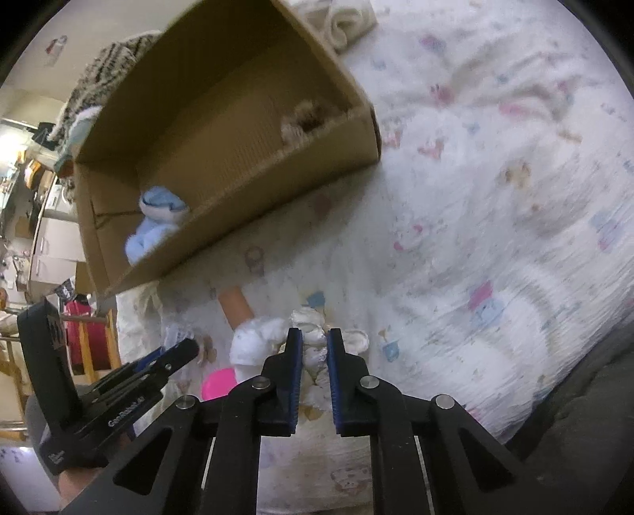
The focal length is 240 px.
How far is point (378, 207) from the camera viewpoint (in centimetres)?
14.4

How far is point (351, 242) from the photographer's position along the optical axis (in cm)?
15.2

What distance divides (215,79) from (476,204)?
0.909ft

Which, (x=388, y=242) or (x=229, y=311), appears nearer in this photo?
(x=388, y=242)

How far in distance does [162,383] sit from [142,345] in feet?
0.638

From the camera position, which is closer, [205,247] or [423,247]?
[423,247]

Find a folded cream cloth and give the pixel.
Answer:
(344, 20)

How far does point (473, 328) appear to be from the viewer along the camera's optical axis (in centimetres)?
11.3

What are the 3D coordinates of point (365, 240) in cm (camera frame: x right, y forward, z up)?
(3.1, 14.6, 2.1)

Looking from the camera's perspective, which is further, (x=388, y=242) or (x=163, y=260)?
(x=163, y=260)

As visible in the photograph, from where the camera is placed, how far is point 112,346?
1.068 m

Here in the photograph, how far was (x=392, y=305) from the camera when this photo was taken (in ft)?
0.445

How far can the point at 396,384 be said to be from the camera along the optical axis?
12.1 centimetres

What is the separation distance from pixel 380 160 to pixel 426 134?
0.044 metres

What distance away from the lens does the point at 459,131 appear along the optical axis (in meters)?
0.131

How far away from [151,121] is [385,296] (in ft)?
1.017

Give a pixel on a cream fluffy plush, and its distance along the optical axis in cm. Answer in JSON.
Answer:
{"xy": [312, 352], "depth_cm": 12.1}

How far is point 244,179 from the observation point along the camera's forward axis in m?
0.101

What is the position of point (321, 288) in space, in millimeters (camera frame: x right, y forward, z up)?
(4, 162, -9)
